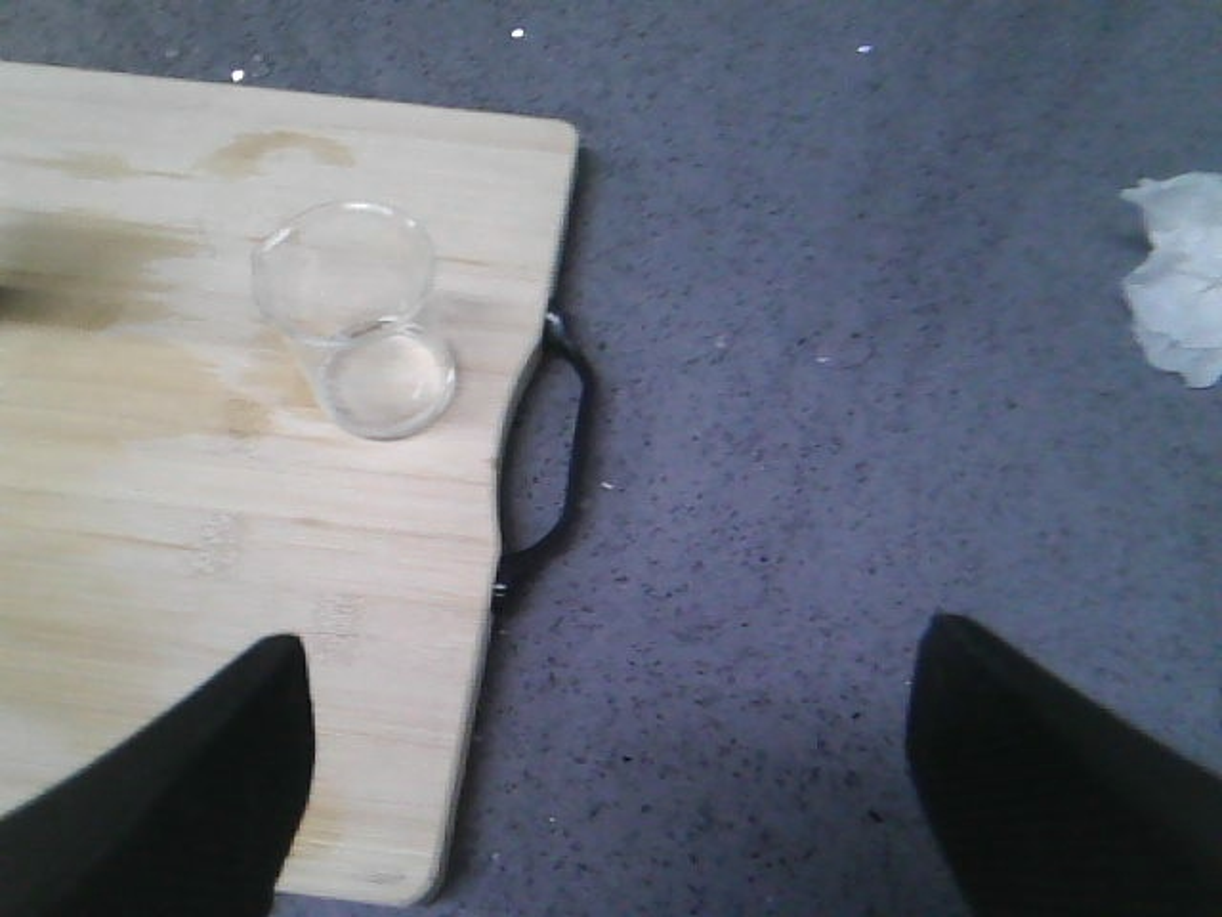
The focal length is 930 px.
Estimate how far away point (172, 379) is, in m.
0.31
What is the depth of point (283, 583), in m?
0.28
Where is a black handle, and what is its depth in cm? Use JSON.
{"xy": [520, 562], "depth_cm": 28.9}
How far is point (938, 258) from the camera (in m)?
0.36
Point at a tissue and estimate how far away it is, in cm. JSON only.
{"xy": [1173, 291], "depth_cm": 34.2}
